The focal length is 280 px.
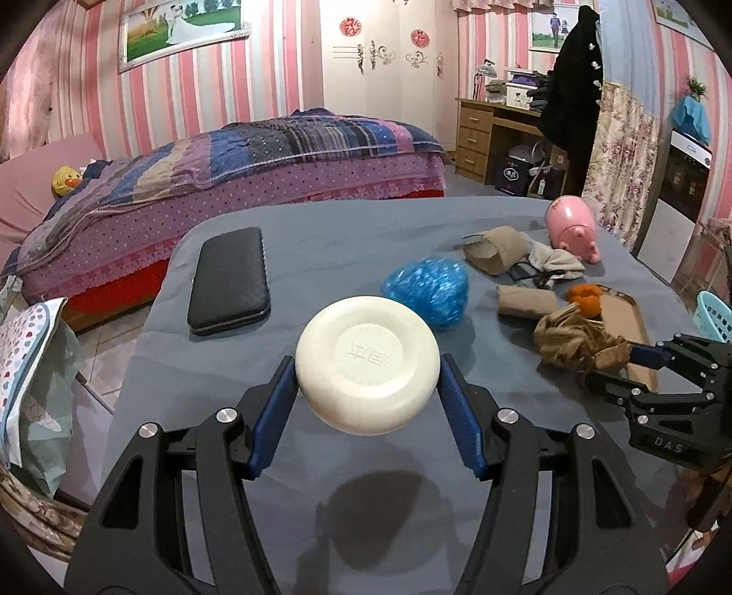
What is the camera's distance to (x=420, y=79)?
2221mm

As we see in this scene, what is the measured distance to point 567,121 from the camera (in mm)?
1146

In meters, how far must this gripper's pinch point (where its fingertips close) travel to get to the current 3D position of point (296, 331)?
0.11

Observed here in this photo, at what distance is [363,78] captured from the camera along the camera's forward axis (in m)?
2.02

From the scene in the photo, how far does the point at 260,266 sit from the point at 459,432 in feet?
0.81

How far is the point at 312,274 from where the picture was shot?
281mm

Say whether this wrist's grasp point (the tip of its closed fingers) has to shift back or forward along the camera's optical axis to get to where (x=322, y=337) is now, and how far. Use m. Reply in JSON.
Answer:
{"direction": "back", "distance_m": 0.021}

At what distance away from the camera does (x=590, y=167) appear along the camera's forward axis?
84.6 centimetres

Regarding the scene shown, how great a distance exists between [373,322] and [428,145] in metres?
1.26

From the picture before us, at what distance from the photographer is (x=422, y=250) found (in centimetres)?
30.6

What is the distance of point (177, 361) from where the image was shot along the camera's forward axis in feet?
0.64

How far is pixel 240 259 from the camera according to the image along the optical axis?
28.1 cm

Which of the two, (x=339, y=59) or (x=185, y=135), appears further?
(x=185, y=135)

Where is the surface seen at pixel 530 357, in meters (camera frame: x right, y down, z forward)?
(0.134, 0.054, 0.198)

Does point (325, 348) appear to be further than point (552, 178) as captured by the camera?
No

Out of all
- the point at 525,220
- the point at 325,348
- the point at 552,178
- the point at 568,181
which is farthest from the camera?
the point at 552,178

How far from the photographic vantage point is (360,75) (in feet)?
6.53

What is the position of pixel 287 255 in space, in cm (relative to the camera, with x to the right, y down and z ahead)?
(-8.7, -4.0, 30.7)

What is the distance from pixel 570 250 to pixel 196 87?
306.2 cm

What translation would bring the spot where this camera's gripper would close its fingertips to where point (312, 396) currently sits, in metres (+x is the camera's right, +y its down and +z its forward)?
(-0.020, 0.005, -0.031)

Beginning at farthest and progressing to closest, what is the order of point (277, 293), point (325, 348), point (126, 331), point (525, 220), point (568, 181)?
point (568, 181)
point (126, 331)
point (525, 220)
point (277, 293)
point (325, 348)

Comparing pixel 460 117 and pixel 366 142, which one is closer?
pixel 366 142

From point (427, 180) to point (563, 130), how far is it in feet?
3.44

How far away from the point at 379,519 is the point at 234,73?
10.296 feet

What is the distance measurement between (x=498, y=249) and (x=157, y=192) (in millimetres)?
1033

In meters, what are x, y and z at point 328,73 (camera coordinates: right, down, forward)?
(-0.319, -1.859, 1.868)

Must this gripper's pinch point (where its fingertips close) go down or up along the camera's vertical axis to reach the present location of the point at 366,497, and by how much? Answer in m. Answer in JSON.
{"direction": "down", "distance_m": 0.080}
